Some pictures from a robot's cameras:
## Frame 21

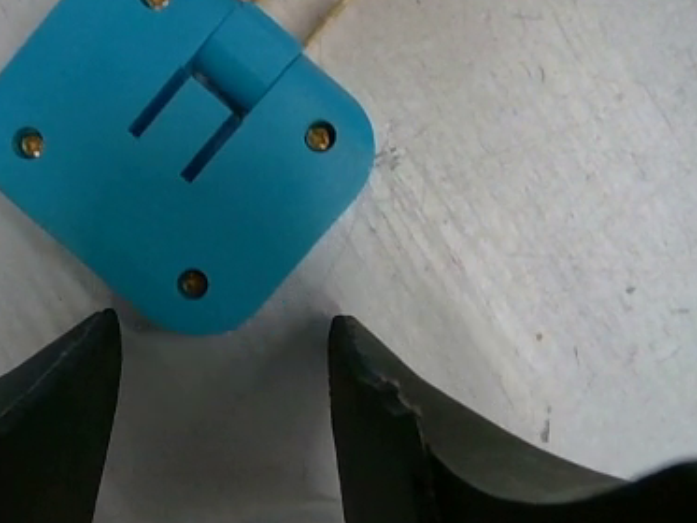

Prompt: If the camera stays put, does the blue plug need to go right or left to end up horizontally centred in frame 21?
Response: Right.

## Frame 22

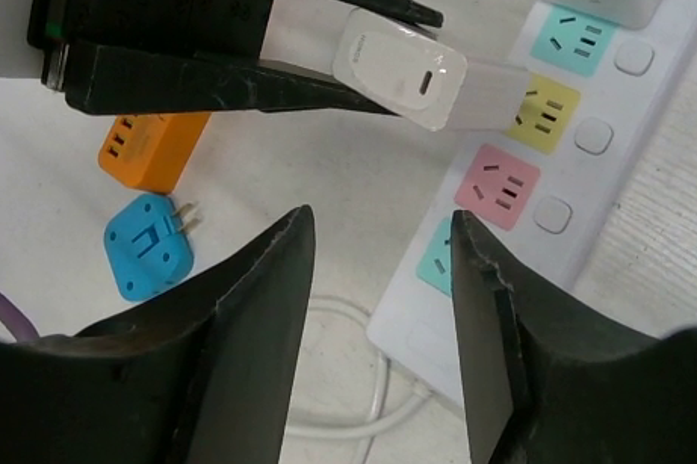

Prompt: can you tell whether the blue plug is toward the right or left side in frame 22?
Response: Left.

